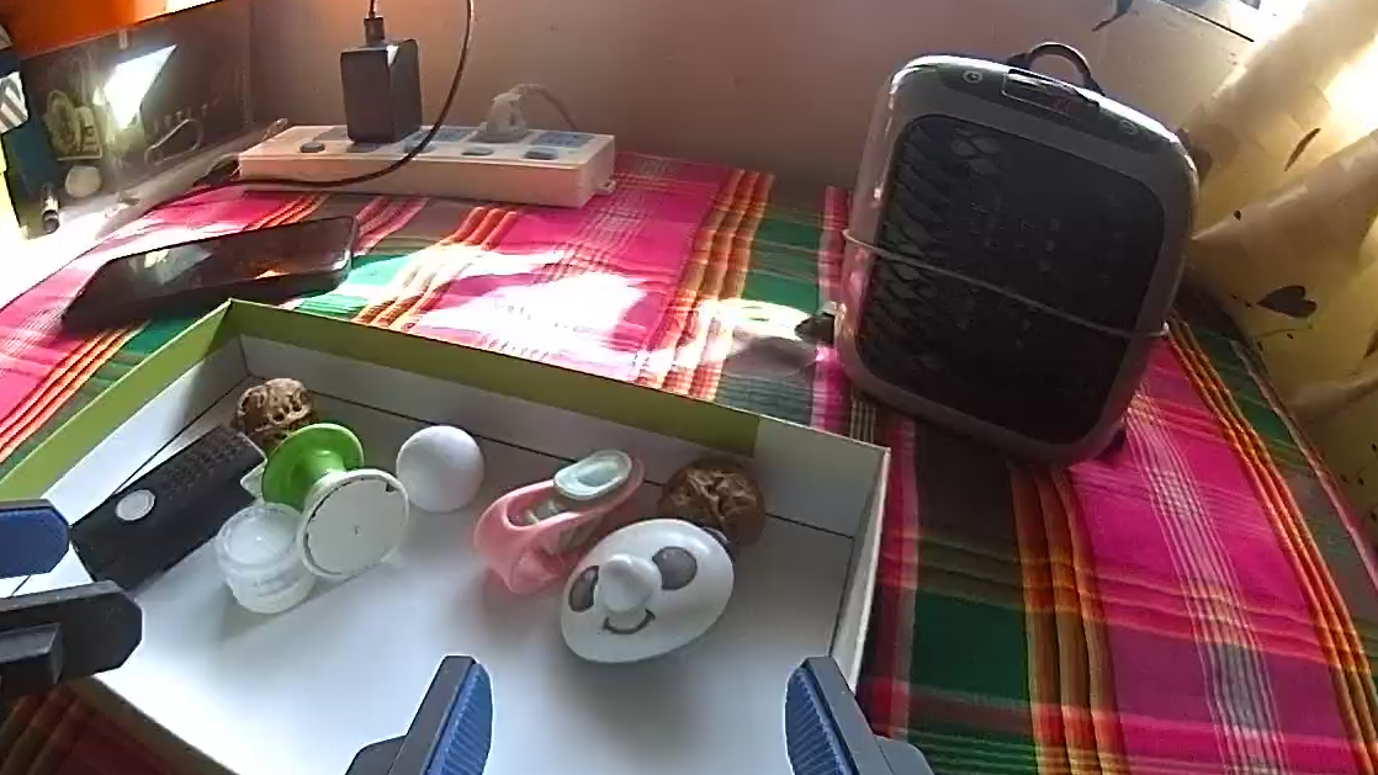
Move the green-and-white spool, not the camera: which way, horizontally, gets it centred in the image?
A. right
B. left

A.

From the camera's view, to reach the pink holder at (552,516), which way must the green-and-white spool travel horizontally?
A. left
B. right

B.

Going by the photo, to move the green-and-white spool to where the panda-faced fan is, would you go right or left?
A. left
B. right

B.

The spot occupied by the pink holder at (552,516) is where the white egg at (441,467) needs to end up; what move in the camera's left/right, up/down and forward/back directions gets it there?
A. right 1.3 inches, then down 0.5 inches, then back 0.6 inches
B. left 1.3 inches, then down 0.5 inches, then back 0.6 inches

A.

